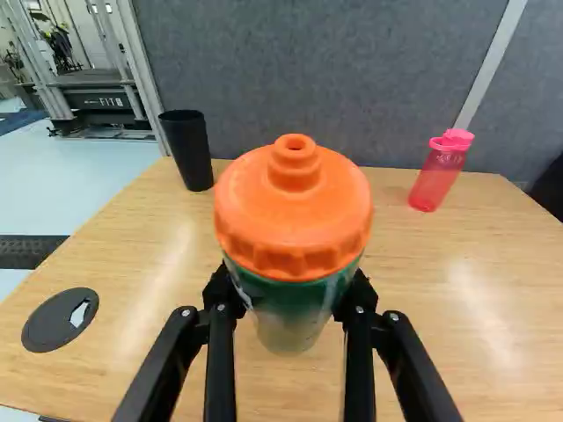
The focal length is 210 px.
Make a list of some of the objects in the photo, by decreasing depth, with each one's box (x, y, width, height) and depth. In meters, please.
treadmill: [16, 69, 135, 66], 2.116 m
black cup: [158, 110, 56, 82], 0.404 m
pink water bottle: [408, 128, 66, 84], 0.403 m

